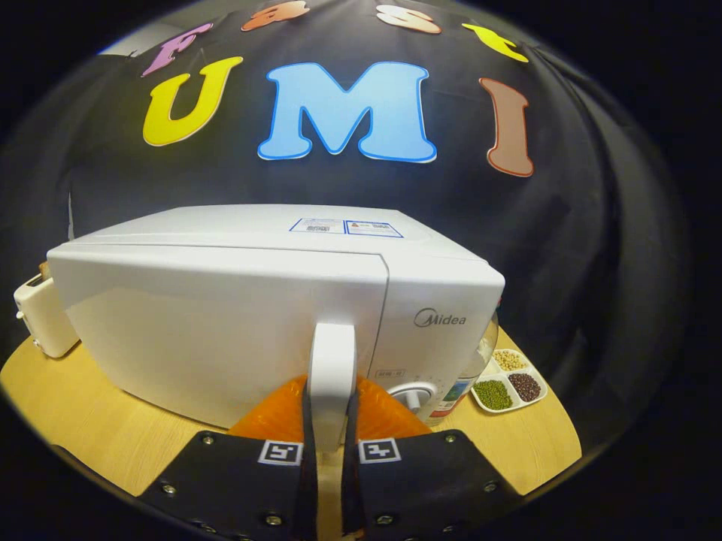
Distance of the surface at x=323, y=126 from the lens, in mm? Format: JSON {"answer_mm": 415}
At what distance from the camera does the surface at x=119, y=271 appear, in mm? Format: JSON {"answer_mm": 96}
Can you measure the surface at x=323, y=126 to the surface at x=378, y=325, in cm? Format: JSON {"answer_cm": 47.7}
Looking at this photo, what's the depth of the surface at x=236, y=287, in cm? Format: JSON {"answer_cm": 10.6}
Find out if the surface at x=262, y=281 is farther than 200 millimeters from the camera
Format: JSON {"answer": false}
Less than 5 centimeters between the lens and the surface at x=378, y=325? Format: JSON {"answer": false}
